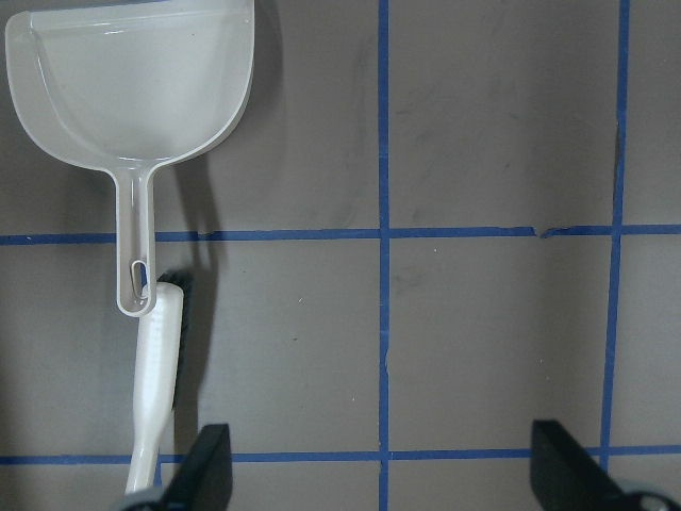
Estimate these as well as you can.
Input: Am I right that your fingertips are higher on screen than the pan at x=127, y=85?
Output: no
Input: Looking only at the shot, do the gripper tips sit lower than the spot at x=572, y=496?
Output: no
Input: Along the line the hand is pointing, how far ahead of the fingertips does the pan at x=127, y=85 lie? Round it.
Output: roughly 13 in
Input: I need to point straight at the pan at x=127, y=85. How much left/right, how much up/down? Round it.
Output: left by 9 in / up by 7 in
